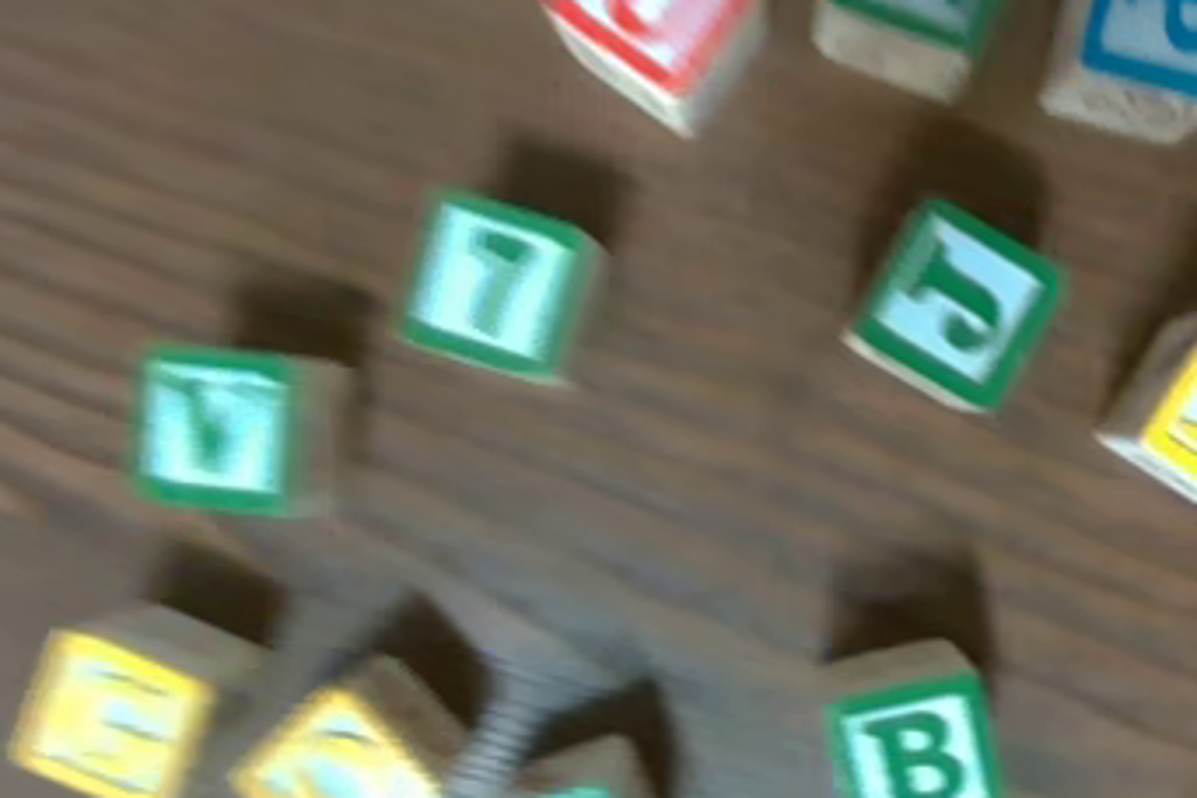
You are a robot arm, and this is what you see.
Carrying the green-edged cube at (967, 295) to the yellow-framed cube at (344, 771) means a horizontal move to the left in the frame.
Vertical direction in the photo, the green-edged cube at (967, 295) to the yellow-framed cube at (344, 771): down.
